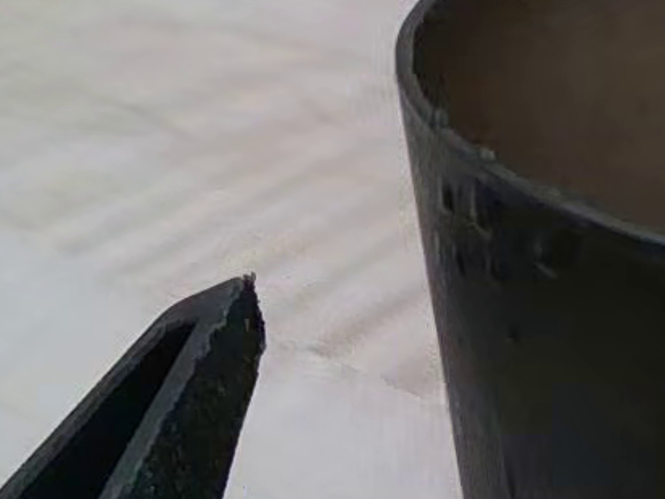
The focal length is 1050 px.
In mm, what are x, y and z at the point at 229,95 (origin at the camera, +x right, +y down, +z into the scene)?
(-36, -57, 421)

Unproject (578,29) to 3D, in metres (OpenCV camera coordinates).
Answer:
(0.032, -0.028, 0.134)

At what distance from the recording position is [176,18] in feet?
1.599

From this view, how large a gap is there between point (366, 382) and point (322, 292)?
46 millimetres

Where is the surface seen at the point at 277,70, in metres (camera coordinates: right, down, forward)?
(-0.019, -0.069, 0.433)

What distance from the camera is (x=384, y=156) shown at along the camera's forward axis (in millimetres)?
365

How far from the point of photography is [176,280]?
1.033 feet

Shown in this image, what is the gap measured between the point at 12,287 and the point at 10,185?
2.50 inches

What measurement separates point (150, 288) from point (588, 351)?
9.54 inches

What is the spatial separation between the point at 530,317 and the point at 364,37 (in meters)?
0.379

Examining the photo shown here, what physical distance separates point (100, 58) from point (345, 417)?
0.848ft

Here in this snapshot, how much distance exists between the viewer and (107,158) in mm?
389

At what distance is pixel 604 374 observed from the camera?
0.268ft

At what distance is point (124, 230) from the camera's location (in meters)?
0.344

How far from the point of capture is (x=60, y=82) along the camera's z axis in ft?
1.465

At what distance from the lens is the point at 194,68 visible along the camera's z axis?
0.444 m

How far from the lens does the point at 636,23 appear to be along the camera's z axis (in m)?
0.136
